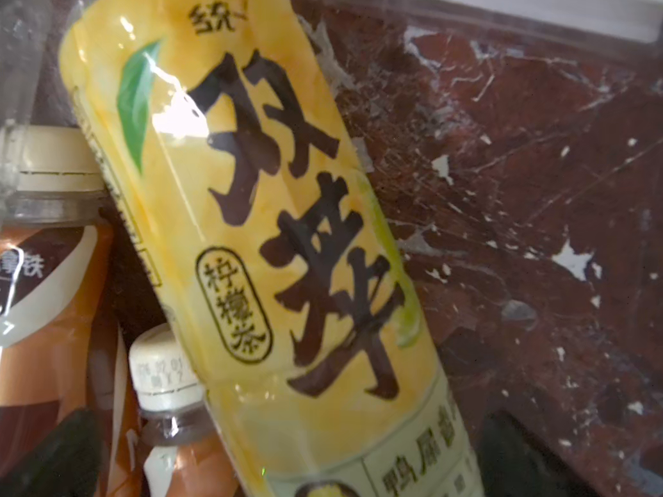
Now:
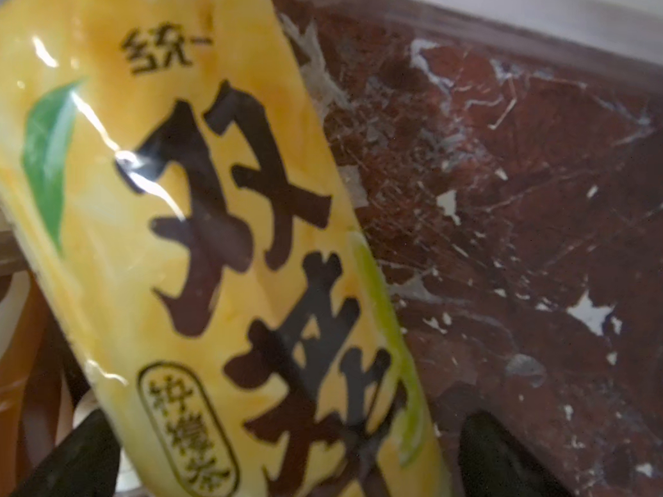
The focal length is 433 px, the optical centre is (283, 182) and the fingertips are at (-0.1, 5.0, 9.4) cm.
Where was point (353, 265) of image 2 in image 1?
[357, 190]
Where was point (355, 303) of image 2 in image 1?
[359, 217]
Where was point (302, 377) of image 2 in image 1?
[318, 259]
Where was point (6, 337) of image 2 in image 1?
[78, 278]
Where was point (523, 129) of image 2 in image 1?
[501, 100]
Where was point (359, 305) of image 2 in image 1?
[362, 219]
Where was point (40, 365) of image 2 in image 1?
[102, 309]
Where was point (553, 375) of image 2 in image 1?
[544, 319]
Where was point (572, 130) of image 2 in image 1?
[543, 100]
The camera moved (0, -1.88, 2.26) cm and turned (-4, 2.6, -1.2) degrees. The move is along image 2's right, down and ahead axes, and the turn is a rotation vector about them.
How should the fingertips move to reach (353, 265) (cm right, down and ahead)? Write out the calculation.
Match in image 1: (357, 190)
Lens distortion: small
Corrected for the turn = (357, 190) rotated by (4, -2.6, 1.2) degrees = (337, 161)
Shift in y = 161 - 265 = -104 px
Pixels from centre = 161 - 182 = -21 px
Depth = (focal length * move down - pixels from centre * move ahead) / shift = (433 * (-1.88) - (-21) * 2.26) / (-104) = (-814.04 - (-47.46)) / (-104) = -766.58 / (-104) = 7.4 cm
Right of the camera = (x - centre x) * depth / focal length = (353 - 283) * 7.4 / 433 = 1.2 cm
Down from the camera = (y - centre y) * depth / focal length = (265 - 182) * 7.4 / 433 = 1.4 cm
From the fingertips = (right, down, depth) - fingertips = (1.2, 1.4, 7.4) - (-0.1, 5.0, 9.4) = (1.3, -3.6, -2.0) cm
Is that point where the fingertips would close? no
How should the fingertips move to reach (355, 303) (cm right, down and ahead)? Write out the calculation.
Match in image 1: (359, 217)
Lens distortion: small
Corrected for the turn = (359, 217) rotated by (4, -2.6, 1.2) degrees = (338, 188)
Shift in y = 188 - 303 = -115 px
Pixels from centre = 188 - 182 = 6 px
Depth = (focal length * move down - pixels from centre * move ahead) / shift = (433 * (-1.88) - 6 * 2.26) / (-115) = (-814.04 - 13.56) / (-115) = -827.6 / (-115) = 7.2 cm
Right of the camera = (x - centre x) * depth / focal length = (355 - 283) * 7.2 / 433 = 1.2 cm
Down from the camera = (y - centre y) * depth / focal length = (303 - 182) * 7.2 / 433 = 2.0 cm
From the fingertips = (right, down, depth) - fingertips = (1.2, 2.0, 7.2) - (-0.1, 5.0, 9.4) = (1.3, -3.0, -2.2) cm
Is that point where the fingertips would close? no
